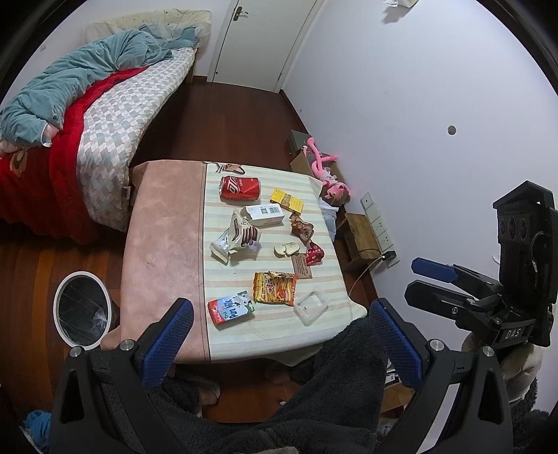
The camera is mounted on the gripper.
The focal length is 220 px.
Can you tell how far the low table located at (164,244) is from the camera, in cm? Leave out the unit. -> 45.0
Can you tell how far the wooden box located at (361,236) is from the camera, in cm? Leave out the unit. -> 103.3
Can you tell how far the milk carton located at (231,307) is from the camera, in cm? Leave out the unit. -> 40.7
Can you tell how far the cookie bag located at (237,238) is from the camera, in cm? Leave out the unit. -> 47.7
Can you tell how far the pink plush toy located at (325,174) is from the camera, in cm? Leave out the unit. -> 121.5
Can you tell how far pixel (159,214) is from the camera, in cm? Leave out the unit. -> 48.2
